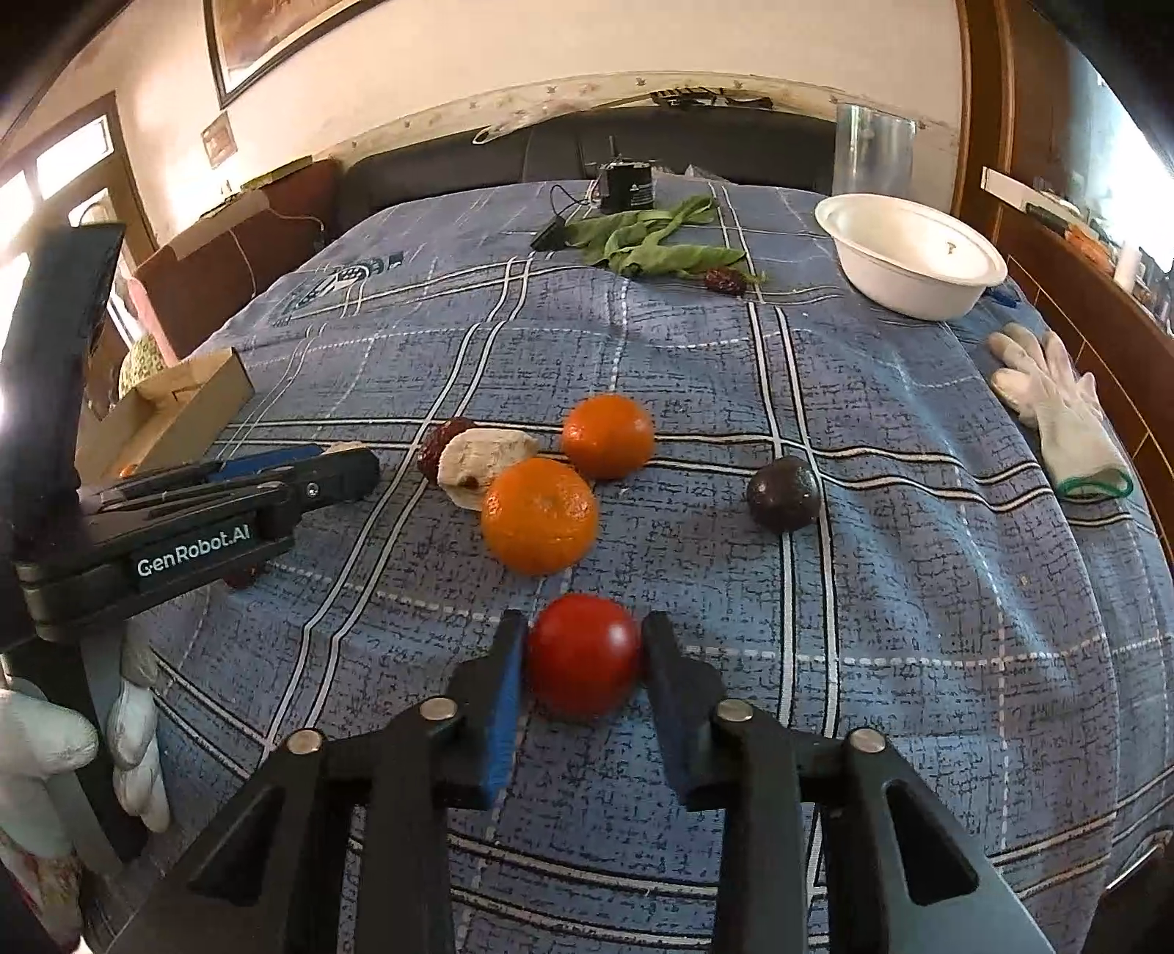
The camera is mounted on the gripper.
<question>To slide the orange at pixel (540, 511) horizontally in the image until it touches the darker fruit at pixel (784, 498), which way does the orange at pixel (540, 511) move, right or left?</question>
<answer>Right.</answer>
<question>If the orange at pixel (540, 511) and the darker fruit at pixel (784, 498) exchange spots in this image, where does the orange at pixel (540, 511) sit relative to the darker fruit at pixel (784, 498), left or right?</question>
<answer>Right.</answer>
